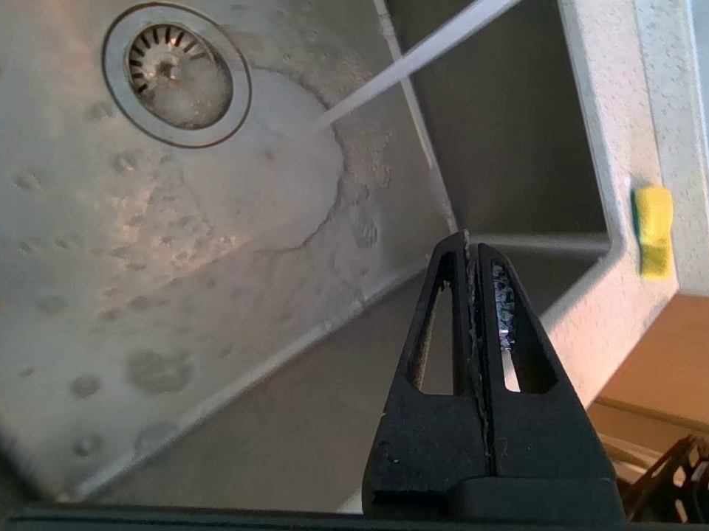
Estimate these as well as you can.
The span of the yellow sponge at (x=653, y=228) from edge to edge is 39 mm.
In real life, the yellow sponge at (x=653, y=228) is about 100 mm long.
